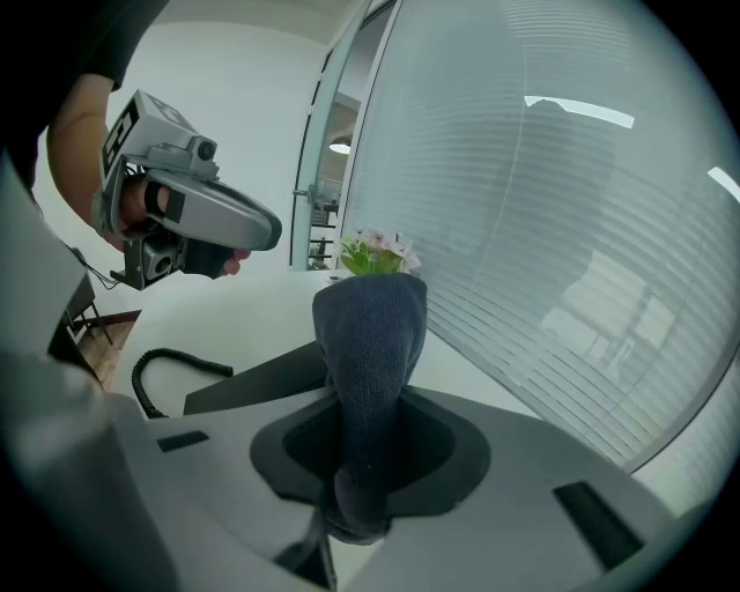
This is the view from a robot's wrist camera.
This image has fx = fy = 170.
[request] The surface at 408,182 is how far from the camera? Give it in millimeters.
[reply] 412 mm
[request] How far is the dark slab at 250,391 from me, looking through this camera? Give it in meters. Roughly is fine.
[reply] 0.13 m
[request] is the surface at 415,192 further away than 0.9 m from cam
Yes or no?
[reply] No
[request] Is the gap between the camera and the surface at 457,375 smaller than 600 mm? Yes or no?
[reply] Yes
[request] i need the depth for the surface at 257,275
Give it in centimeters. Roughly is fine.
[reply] 46 cm
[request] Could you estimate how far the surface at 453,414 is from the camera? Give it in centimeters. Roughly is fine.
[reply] 6 cm
